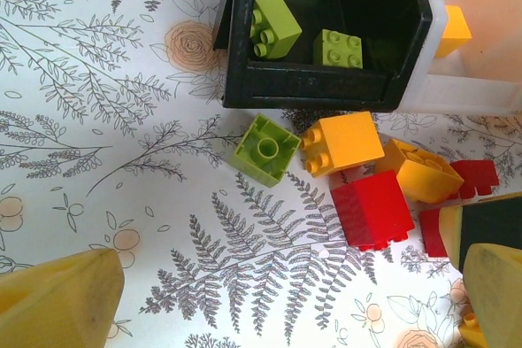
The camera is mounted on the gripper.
If the picture were rotated 270 degrees clockwise, would the red block @ [372, 210] appear below or above the green brick @ [276, 29]?
above
If the wrist camera rolled 180 degrees about its lens axis, on which side of the red block @ [372, 210] would the green brick @ [276, 29] appear, left or right?
right
With y measured upward from the image's bottom edge, is the y of the red block @ [372, 210] greater than the y of the green brick @ [276, 29]?
no
